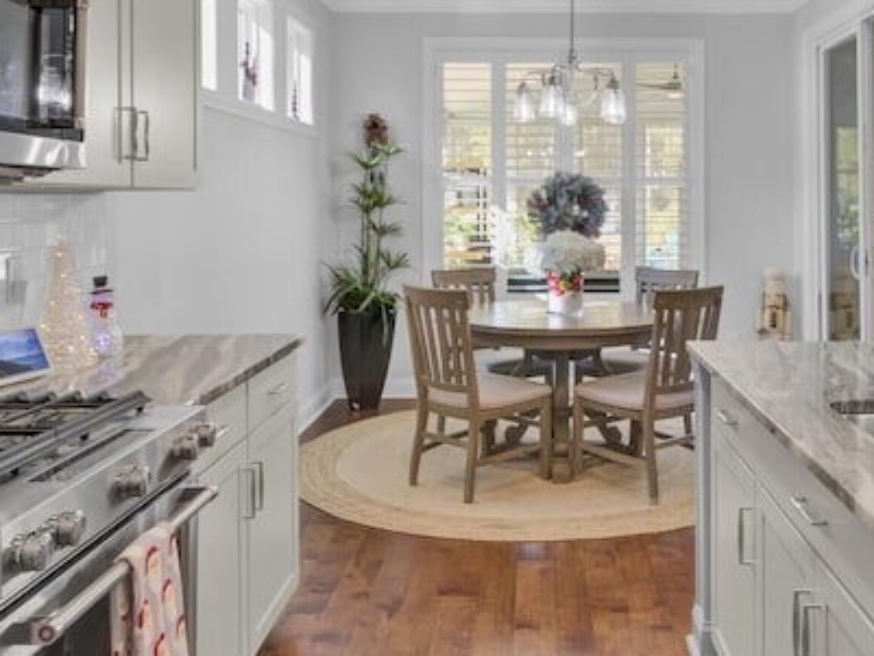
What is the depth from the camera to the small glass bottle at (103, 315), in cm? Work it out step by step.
Opposite edges: (96, 275), (111, 356)
True size parallel to the image plane ~ 23.1 cm
Size in the image = sqrt((111 - 96)**2 + (356 - 275)**2) = 82 px
Focal length ~ 930 px
Depth = focal length * true size / size in the image = 930 * 23.1 / 82 = 262.0 cm
